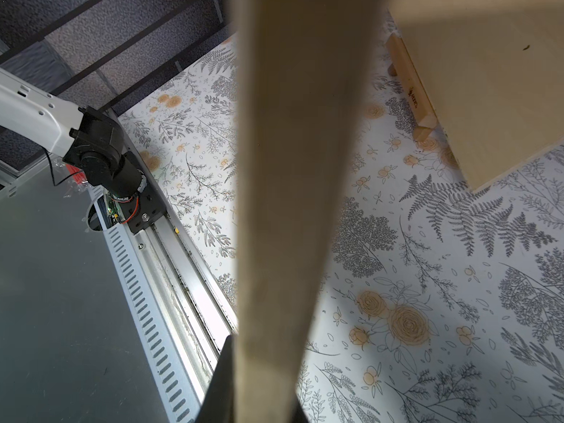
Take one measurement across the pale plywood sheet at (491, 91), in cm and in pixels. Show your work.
Physical size ≈ 18.8 cm
Opposite edges: (491, 12), (493, 181)
Apparent size = √((493 − 491)² + (181 − 12)²) = 169 px
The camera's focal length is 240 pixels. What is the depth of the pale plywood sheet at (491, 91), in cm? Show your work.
Depth = focal length × physical size ÷ apparent size = 240 × 18.8 ÷ 169 = 26.7 cm
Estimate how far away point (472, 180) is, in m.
0.282
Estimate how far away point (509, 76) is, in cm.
25.7
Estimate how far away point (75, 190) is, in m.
0.517
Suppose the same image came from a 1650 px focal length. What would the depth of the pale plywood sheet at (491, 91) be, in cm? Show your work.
Depth = focal length × physical size ÷ apparent size = 1650 × 18.8 ÷ 169 = 183.6 cm
